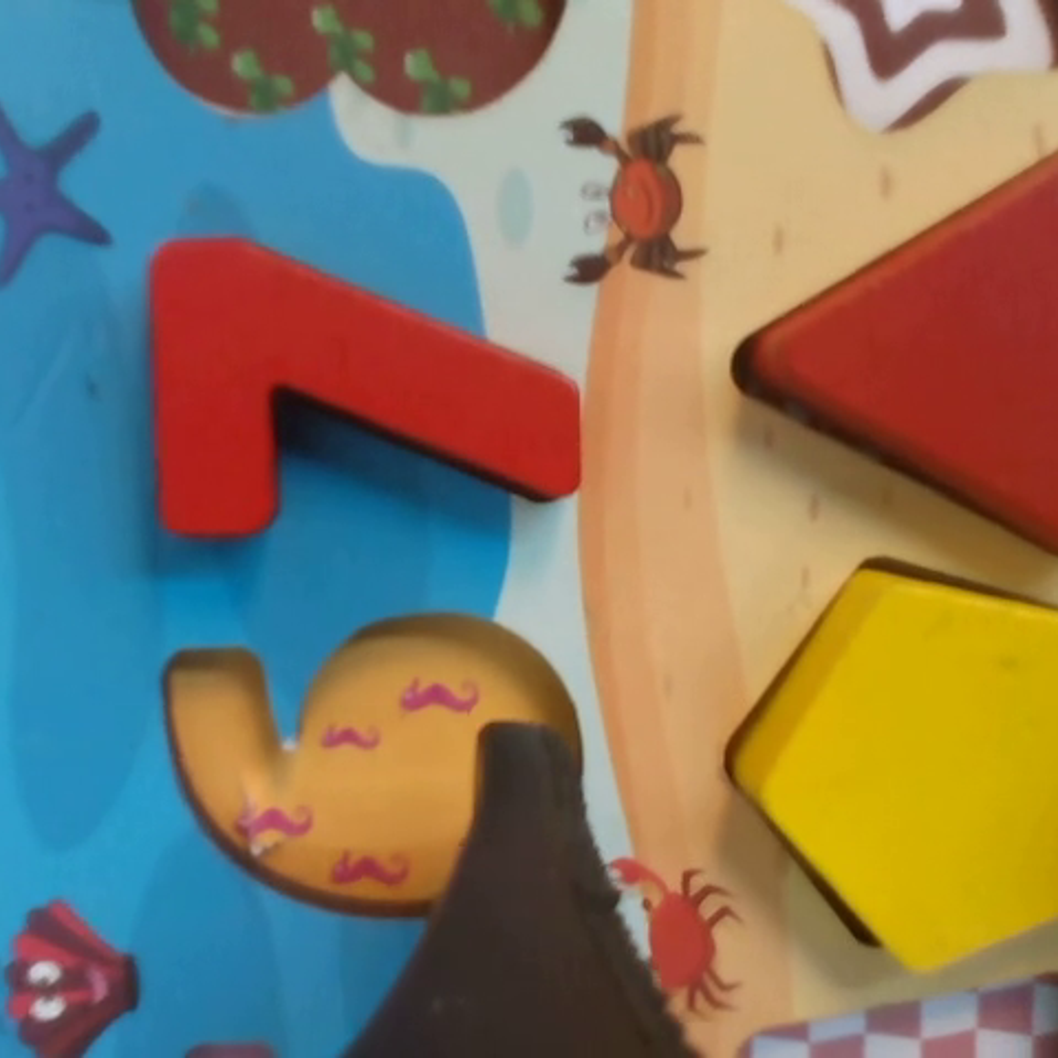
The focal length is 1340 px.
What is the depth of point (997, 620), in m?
0.121
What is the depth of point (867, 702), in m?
0.122
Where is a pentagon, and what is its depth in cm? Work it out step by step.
Location: (924, 761)
Edges: (895, 563), (895, 957)
Size in the image = 957 − 563 = 394 px
Physical size ≈ 3.6 cm
Distance = focal length × physical size / size in the image = 1340 × 3.6 / 394 = 12.2 cm
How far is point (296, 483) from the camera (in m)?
0.128
